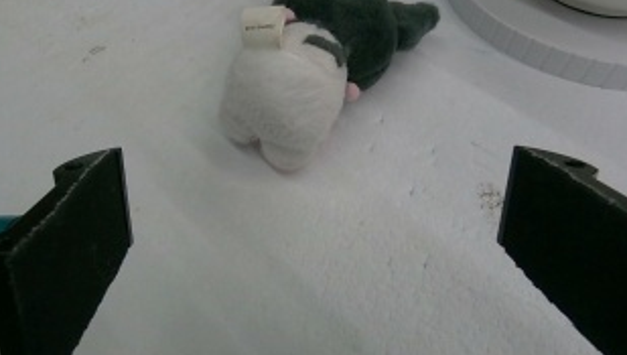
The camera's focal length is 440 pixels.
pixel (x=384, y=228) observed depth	18.2 centimetres
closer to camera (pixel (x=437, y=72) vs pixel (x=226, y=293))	pixel (x=226, y=293)
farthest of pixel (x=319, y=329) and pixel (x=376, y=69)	pixel (x=376, y=69)
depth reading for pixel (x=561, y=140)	21.7 centimetres
